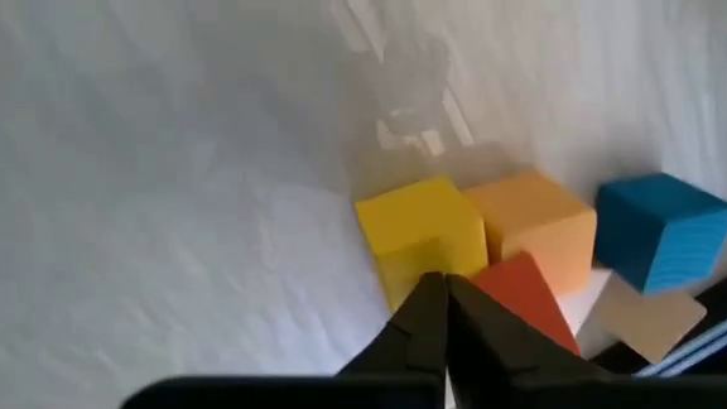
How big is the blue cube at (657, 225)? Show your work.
Actual size ≈ 4.3 cm
Edges: (631, 284), (679, 179)
Size in the image = √((679 − 631)² + (284 − 179)²) = 115 px
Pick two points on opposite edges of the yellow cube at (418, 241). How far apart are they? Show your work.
Actual size ≈ 3.2 cm
Edges: (374, 257), (482, 219)
Size in the image = √((482 − 374)² + (257 − 219)²) = 114 px
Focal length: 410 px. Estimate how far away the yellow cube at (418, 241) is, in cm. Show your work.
Depth = focal length × actual size / size in the image = 410 × 3.2 / 114 = 11.5 cm
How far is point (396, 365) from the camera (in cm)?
6.1
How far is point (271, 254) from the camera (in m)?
0.14
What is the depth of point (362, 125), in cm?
12.7
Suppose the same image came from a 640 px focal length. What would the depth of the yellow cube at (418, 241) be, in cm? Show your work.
Depth = focal length × actual size / size in the image = 640 × 3.2 / 114 = 18.0 cm
